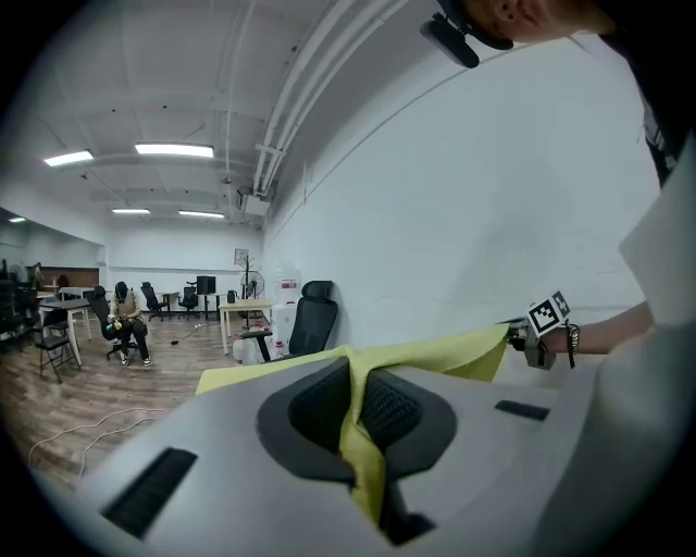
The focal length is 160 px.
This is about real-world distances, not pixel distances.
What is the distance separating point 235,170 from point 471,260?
403.7 centimetres

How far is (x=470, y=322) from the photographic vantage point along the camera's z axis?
49.7 cm

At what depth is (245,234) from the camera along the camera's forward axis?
15.688 feet

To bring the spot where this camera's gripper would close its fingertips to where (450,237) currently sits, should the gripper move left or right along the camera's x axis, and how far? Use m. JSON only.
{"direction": "right", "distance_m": 0.394}

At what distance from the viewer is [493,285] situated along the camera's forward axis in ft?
1.44

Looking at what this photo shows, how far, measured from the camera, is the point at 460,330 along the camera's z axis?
524 mm

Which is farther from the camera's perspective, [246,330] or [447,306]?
[246,330]

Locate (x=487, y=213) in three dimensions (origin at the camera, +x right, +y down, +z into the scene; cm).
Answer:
(49.1, -22.8, 44.5)

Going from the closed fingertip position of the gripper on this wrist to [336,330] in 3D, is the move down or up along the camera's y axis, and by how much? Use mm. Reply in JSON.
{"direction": "down", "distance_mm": 343}

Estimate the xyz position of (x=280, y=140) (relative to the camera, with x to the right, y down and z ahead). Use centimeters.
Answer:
(-78.0, -159.2, 146.8)

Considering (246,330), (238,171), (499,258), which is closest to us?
(499,258)

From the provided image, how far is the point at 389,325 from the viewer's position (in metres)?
0.81

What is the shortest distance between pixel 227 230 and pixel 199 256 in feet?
4.02

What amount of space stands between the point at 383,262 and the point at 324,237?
0.74m

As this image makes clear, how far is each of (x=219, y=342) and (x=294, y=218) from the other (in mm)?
2605

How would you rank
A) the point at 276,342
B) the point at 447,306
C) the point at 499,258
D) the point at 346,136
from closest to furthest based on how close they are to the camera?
1. the point at 499,258
2. the point at 447,306
3. the point at 346,136
4. the point at 276,342

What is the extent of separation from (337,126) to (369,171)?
965 millimetres

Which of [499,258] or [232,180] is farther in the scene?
[232,180]

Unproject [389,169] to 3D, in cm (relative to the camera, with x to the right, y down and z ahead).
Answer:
(23.9, -62.1, 80.7)

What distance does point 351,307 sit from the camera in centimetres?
107.2

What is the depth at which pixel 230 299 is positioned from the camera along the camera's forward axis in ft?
7.97

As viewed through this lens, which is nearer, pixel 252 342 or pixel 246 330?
pixel 252 342

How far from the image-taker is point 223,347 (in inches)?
88.94

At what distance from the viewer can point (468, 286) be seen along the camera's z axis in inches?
20.16

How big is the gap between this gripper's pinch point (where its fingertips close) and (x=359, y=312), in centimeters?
91.0

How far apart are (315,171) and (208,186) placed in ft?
11.43

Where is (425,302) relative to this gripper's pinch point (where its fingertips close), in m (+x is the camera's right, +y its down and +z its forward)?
(0.324, 0.051, 0.542)
